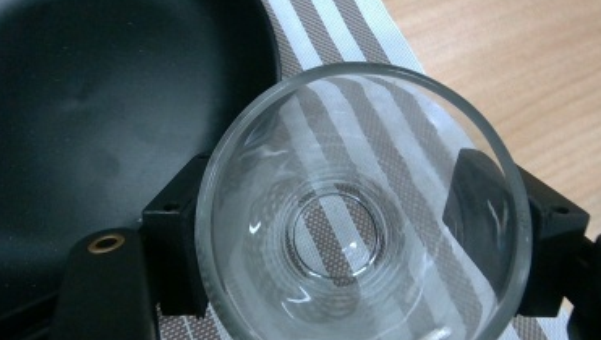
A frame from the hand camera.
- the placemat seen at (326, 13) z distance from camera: 7.9 in
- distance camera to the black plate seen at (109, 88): 7.3 in
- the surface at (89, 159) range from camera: 7.0 in
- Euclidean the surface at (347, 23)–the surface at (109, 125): 5.5 in
